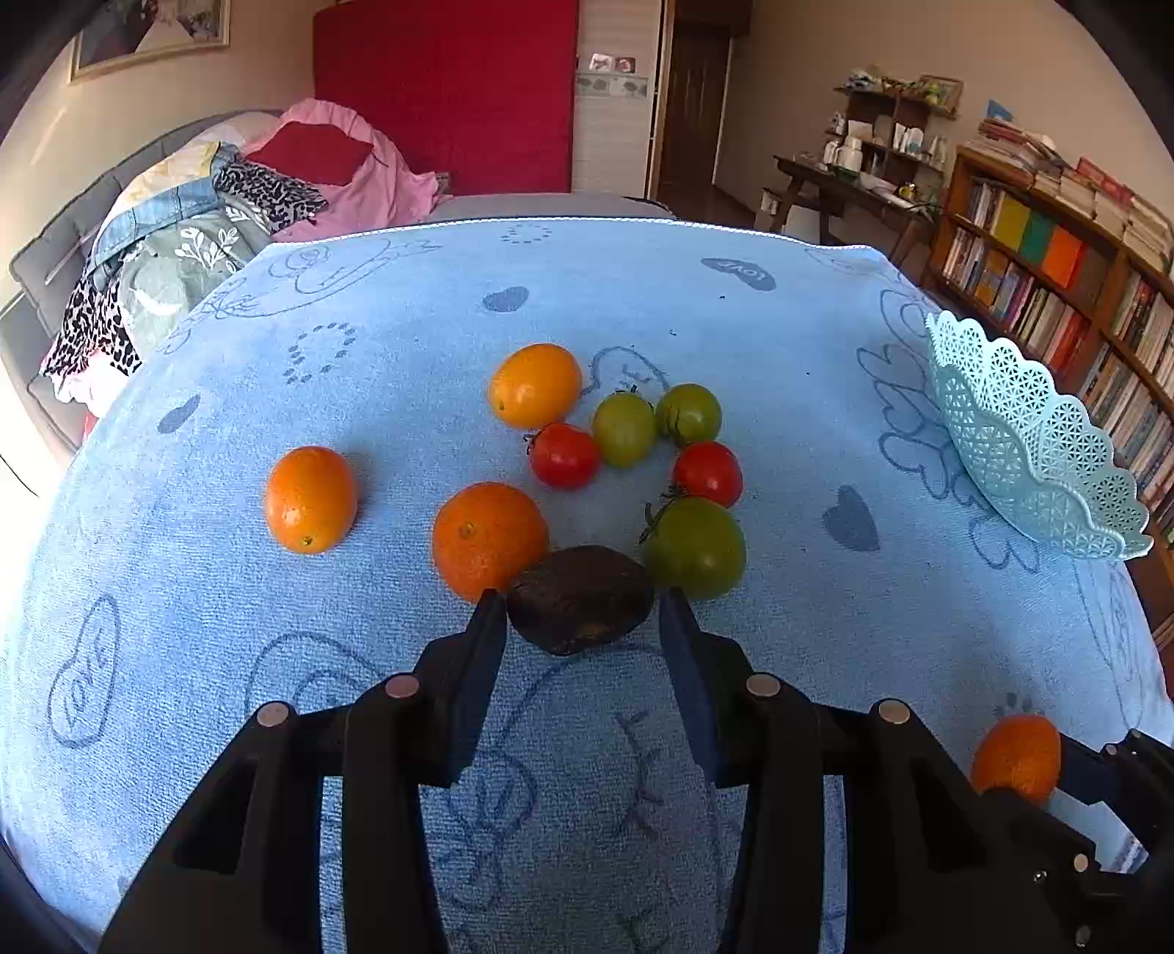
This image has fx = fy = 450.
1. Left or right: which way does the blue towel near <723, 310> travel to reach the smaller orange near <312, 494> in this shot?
left
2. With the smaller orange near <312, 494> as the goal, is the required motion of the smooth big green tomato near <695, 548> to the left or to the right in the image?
left
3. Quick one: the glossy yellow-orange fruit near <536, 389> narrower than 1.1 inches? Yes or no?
no
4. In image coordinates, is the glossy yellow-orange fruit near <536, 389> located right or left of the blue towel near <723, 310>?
left
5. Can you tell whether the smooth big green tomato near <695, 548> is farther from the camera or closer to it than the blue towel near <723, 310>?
closer
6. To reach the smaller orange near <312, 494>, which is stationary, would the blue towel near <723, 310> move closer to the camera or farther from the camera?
closer
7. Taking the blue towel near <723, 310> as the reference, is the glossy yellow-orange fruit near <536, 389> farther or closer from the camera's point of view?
closer
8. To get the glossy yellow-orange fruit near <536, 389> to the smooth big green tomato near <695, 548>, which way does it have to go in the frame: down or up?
down
